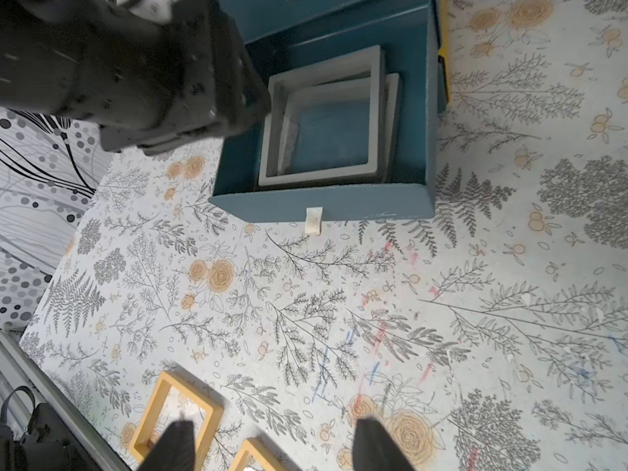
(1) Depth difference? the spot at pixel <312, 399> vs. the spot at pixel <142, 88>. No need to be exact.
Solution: 18 centimetres
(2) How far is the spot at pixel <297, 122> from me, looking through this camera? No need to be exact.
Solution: 40 centimetres
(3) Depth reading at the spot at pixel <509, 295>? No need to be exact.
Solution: 33 centimetres
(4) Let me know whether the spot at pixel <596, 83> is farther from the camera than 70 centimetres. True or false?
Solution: False
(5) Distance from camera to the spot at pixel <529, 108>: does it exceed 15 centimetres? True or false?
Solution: True
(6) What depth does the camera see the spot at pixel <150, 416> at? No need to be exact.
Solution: 41 centimetres
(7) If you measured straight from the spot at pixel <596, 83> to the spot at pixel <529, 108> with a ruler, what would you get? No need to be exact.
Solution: 5 centimetres
